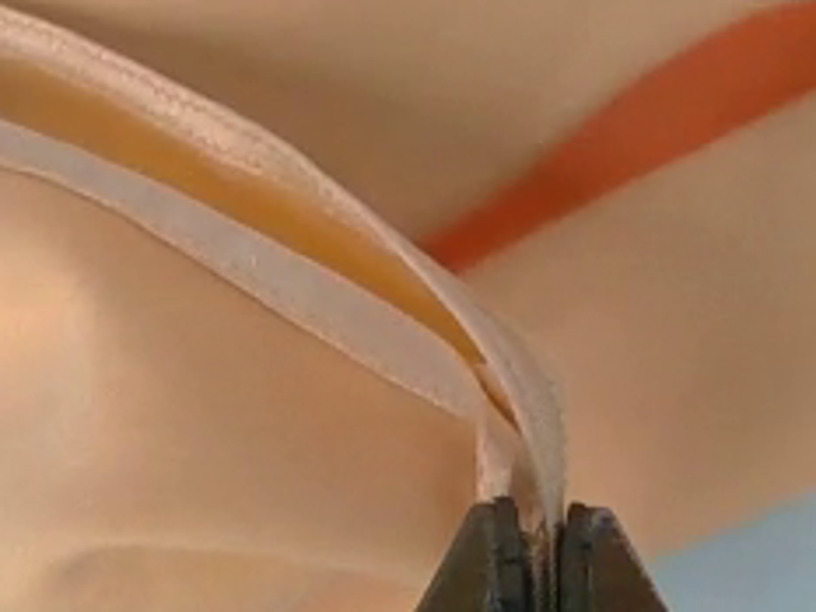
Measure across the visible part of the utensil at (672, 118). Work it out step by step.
Physical size ~ 1.3 cm
Edges: (649, 72), (690, 153)
Size in the image = sqrt((690 - 649)**2 + (153 - 72)**2) = 91 px
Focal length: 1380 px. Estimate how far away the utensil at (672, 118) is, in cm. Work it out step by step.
Depth = focal length * physical size / size in the image = 1380 * 1.3 / 91 = 19.7 cm
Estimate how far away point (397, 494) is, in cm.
19.0
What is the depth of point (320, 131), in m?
0.208
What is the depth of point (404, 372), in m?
0.185
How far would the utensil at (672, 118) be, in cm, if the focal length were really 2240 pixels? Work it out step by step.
Depth = focal length * physical size / size in the image = 2240 * 1.3 / 91 = 32.0 cm
